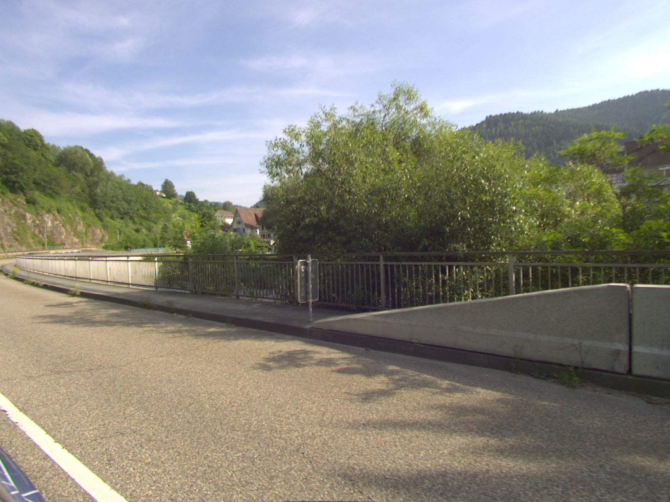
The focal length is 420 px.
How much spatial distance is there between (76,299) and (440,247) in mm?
13299

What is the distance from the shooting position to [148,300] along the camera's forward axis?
1125 centimetres

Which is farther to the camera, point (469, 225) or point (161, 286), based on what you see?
point (161, 286)

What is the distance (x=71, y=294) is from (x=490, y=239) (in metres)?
15.3

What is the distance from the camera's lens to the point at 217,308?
9.89 m

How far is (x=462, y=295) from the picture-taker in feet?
23.8

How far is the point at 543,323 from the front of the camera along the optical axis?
196 inches

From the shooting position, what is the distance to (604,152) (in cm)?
539

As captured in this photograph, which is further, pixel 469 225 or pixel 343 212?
pixel 343 212

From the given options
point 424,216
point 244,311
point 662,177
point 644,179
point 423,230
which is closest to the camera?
point 662,177

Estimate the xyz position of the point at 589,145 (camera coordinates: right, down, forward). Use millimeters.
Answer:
(3352, -1351, 5559)

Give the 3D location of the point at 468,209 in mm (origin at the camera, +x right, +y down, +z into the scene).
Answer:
(2245, -685, 7072)

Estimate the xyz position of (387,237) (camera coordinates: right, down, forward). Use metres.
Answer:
(1.04, -0.25, 8.29)

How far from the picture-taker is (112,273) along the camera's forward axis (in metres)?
17.1

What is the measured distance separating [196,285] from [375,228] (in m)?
7.05

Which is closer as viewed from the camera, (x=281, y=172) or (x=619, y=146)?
(x=619, y=146)

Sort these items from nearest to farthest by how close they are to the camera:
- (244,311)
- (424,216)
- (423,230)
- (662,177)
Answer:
(662,177), (424,216), (423,230), (244,311)

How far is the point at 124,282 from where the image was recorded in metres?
16.2

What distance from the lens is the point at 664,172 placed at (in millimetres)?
5098

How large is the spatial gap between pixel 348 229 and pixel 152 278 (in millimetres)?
8787

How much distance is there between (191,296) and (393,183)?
7.55m

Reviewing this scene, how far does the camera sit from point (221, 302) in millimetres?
10982

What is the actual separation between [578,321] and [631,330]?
487 mm
